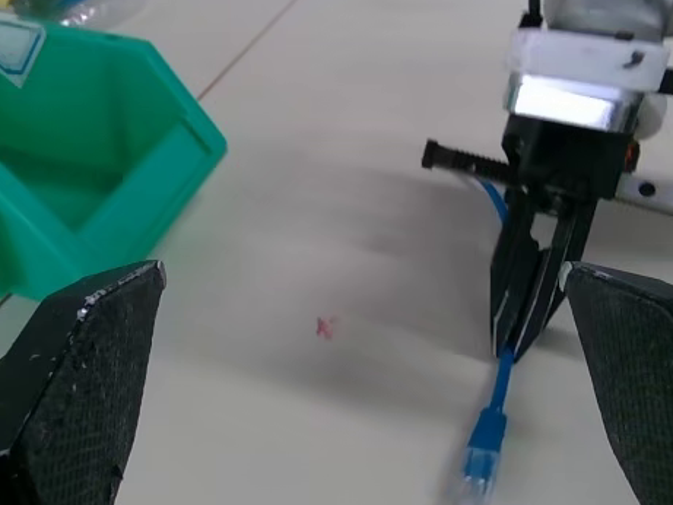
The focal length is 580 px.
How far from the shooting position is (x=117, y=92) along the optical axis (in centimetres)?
26.4

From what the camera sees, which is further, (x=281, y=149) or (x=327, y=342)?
(x=281, y=149)

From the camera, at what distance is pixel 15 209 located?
188mm

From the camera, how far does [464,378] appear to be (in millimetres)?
228

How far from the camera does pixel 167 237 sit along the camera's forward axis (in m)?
0.28

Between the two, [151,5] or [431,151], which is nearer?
[431,151]

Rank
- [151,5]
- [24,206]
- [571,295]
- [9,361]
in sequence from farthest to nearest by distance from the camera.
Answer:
[151,5], [24,206], [571,295], [9,361]

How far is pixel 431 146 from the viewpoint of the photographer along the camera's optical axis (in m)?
0.27

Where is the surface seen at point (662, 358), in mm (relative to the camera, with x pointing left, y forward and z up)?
(-42, 77, -14)

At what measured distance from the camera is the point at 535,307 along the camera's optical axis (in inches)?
9.28

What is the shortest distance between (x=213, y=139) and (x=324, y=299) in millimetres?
96

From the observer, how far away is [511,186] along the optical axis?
0.796ft

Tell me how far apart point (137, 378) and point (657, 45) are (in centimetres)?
19.8

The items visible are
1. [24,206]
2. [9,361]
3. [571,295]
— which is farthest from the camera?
[24,206]

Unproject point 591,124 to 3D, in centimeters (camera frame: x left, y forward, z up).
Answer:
(-9.0, 20.6, 4.5)

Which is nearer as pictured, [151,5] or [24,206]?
[24,206]

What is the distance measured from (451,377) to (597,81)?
0.395 ft

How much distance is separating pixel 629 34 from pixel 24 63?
267mm

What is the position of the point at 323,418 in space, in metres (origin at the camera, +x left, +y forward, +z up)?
(0.005, 0.209, -0.060)

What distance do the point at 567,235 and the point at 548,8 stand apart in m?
0.09

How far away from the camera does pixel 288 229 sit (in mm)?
283

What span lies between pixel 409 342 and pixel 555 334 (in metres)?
0.07

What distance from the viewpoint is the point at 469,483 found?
7.75 inches
